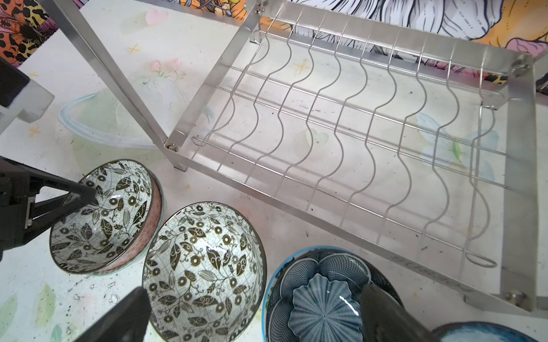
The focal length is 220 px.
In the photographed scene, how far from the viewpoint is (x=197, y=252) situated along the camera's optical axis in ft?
0.78

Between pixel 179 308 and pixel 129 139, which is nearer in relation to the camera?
pixel 179 308

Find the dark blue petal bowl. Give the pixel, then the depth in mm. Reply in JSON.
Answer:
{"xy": [317, 304], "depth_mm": 224}

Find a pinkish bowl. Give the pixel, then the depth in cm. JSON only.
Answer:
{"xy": [152, 234], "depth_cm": 22.1}

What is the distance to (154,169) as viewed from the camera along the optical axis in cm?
31.0

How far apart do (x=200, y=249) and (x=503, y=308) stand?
29.2cm

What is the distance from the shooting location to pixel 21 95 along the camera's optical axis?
0.527ft

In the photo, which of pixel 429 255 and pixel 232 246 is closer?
pixel 232 246

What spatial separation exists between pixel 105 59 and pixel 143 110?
53 millimetres

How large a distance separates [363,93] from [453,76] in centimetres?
13.5

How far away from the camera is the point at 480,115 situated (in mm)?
338

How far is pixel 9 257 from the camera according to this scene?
0.26 metres

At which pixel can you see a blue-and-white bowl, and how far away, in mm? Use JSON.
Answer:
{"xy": [489, 340], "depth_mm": 186}

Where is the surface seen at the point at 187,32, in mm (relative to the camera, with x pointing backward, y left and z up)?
(-424, 173, 257)

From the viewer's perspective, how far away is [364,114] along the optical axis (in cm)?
34.2

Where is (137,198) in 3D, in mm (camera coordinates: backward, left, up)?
(-268, 178, -34)

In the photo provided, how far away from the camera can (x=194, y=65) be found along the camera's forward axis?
38.9 cm

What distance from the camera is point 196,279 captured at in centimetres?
23.1

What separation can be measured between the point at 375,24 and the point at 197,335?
1.393 feet

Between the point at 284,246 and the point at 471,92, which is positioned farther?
the point at 471,92
